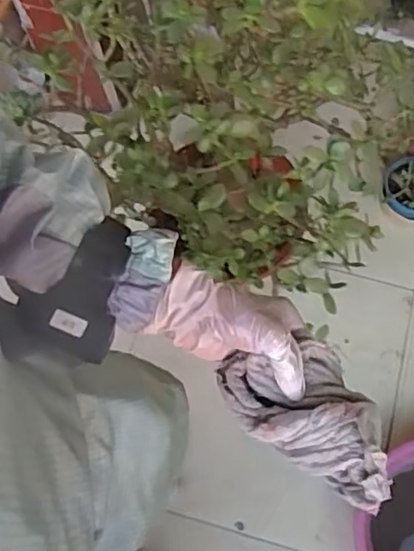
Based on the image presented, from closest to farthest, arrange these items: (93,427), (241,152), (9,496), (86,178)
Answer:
1. (9,496)
2. (86,178)
3. (93,427)
4. (241,152)

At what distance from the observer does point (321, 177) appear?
828mm

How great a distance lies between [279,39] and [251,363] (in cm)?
46.7

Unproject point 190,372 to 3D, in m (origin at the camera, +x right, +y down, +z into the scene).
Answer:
(-0.032, 0.197, 1.271)

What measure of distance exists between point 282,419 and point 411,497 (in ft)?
3.08

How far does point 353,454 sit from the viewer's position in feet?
1.36

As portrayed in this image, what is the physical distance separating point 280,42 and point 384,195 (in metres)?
0.69

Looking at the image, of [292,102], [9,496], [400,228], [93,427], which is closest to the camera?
[9,496]

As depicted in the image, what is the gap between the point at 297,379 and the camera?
44.6 cm

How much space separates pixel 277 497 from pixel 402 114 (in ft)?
2.59

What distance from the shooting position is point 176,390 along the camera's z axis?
0.62 m

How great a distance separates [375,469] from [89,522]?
0.19 m

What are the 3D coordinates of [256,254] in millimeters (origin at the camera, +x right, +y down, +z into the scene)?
(72, -32, 863)

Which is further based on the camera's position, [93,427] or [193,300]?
[93,427]

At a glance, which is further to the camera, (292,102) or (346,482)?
(292,102)

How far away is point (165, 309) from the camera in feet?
1.45

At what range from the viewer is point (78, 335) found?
0.43 m

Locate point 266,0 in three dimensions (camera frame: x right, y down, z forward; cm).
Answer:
(7.1, -32.9, 68.4)

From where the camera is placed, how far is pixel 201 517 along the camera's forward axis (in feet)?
4.12

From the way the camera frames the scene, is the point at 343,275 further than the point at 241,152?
Yes

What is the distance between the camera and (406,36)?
4.363ft

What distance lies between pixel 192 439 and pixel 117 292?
2.938 ft

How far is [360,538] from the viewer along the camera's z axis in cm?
122.2
